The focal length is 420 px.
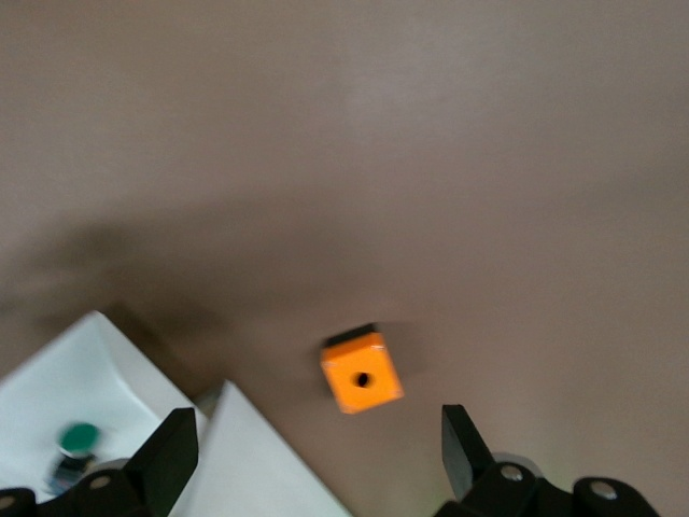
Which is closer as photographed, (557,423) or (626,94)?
(626,94)

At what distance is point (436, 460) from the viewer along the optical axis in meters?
0.614

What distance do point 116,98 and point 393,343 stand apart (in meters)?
0.439

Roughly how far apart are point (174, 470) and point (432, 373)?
0.481 m

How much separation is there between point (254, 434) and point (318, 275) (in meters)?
0.216

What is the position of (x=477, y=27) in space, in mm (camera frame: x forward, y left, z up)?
(451, -143, 254)

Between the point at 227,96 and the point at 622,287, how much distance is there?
55.0 centimetres

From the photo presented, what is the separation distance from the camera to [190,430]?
144 millimetres

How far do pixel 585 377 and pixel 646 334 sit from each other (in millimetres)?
100

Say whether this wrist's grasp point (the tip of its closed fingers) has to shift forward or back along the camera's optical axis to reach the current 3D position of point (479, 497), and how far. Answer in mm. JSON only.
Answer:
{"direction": "back", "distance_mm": 69}

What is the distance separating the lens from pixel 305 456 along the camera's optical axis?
0.598 metres

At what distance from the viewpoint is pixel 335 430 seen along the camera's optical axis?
0.589 metres

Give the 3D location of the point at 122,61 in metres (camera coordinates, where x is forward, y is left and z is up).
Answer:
(0.445, 0.242, 0.214)

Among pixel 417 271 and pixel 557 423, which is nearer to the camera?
pixel 417 271

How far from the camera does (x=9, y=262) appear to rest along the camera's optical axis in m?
0.500

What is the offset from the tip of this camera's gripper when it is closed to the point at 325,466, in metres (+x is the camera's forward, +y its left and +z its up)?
(0.442, 0.020, -0.242)

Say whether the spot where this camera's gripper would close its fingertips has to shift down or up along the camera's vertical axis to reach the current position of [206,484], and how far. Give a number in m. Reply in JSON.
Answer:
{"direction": "down", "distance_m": 0.153}

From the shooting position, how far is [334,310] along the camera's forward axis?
0.538 m

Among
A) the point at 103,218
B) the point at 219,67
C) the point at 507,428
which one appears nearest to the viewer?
the point at 219,67

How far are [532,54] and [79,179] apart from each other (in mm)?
534

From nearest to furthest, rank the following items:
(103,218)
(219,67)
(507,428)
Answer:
(219,67) → (103,218) → (507,428)

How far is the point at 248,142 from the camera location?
475mm

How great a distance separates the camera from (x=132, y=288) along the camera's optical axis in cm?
51.7

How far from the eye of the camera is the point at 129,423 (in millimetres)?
487

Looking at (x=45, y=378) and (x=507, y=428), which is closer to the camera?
(x=45, y=378)

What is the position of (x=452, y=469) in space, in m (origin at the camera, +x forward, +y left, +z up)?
(0.134, -0.034, -0.068)

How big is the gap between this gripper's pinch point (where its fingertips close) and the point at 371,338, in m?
0.346
